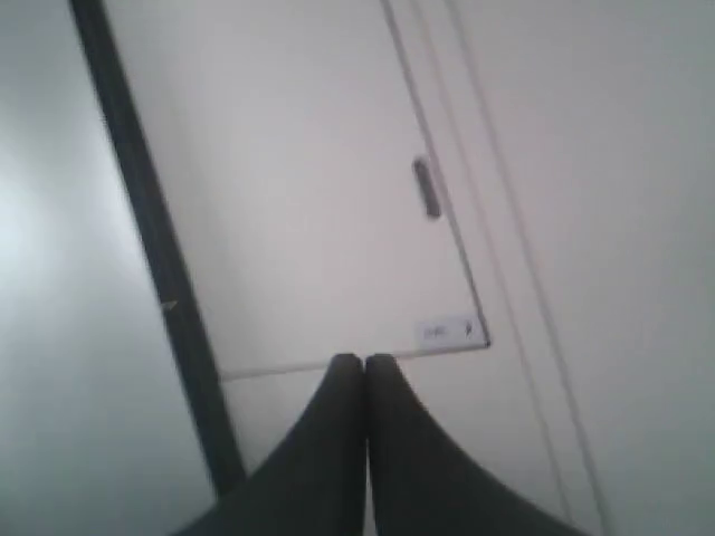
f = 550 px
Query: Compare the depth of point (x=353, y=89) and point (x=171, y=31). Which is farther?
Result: Point (x=171, y=31)
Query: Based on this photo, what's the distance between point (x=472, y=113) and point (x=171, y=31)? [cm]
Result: 84 cm
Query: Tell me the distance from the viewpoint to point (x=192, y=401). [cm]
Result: 149 cm
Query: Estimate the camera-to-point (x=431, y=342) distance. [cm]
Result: 122 cm
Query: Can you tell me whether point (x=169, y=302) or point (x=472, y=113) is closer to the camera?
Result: Point (x=472, y=113)
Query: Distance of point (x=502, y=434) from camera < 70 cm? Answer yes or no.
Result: No
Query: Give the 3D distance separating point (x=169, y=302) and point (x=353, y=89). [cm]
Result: 74 cm
